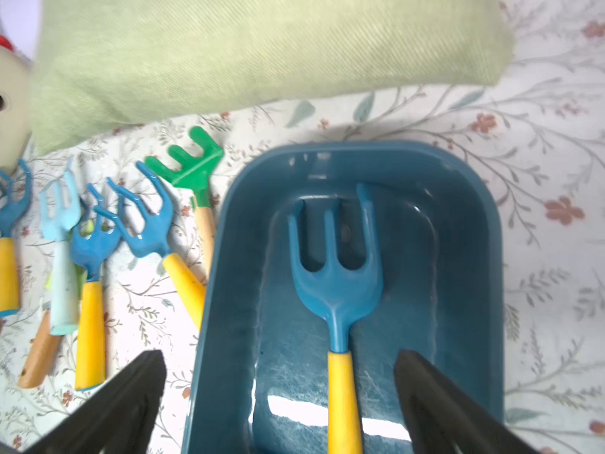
Operator: Give me the range from the camera to the storage box at pixel (229,275). Reply in plain English.
Robot: Its depth is about 0.187m.
Operator: Estimate the distance between the camera and the light blue rake at pixel (60,220). Reply in plain English.
Robot: Somewhere near 0.301m.
Operator: depth of point (568,146)
Reply in plain English.
Robot: Roughly 0.192m.
Operator: Find the distance between the green rake at pixel (194,161) and the camera. Reply in plain English.
Robot: It's 0.261m away.
Operator: Along the viewing direction, how far away is point (484,349)? Reply in plain English.
Robot: About 0.135m.
Operator: In this picture, how far from the camera is point (167,238)? Reply in plain English.
Robot: Its depth is about 0.273m.
Operator: Which object has the greater depth, point (49,76) or point (143,280)? Reply in plain English.
Robot: Point (143,280) is more distant.
